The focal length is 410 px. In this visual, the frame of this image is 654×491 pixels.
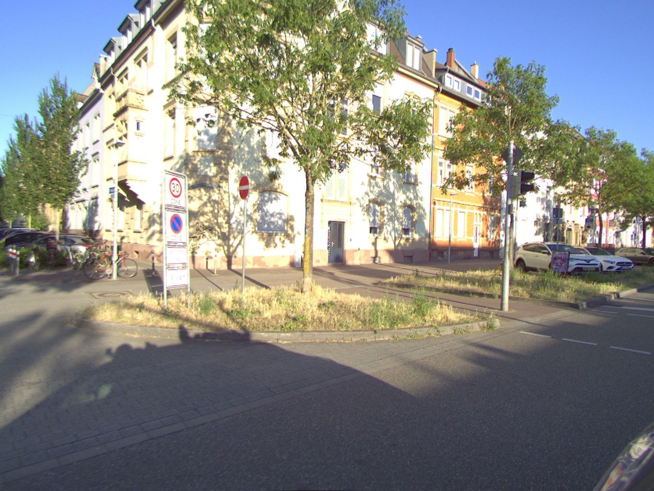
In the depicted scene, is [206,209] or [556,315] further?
[206,209]

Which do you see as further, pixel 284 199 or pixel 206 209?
pixel 284 199

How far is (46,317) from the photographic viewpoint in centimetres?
787

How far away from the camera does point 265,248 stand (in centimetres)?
1957

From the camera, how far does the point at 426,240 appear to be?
93.4ft

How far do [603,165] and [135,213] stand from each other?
29259 millimetres

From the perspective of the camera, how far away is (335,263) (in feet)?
72.6

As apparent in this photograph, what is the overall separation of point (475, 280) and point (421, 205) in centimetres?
1438

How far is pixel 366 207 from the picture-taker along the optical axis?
24.3 metres

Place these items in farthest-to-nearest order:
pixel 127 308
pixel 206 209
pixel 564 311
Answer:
1. pixel 206 209
2. pixel 564 311
3. pixel 127 308

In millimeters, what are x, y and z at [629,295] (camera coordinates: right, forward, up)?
(9110, 12496, -1449)

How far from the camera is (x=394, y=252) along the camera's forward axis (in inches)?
1024

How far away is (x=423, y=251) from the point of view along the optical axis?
92.4 feet

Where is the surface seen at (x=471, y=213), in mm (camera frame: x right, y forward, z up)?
(11620, 32859, 2493)

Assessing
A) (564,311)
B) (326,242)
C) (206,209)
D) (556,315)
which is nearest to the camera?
(556,315)

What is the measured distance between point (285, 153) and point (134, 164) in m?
13.0

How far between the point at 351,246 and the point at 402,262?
354 cm

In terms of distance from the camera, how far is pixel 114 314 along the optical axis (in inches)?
284

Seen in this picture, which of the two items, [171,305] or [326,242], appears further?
[326,242]

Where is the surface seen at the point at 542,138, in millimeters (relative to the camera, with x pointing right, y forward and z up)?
(8815, 16821, 4195)

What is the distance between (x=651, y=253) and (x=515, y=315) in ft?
101

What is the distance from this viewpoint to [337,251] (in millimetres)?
22778

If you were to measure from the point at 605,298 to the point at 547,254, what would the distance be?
329 inches
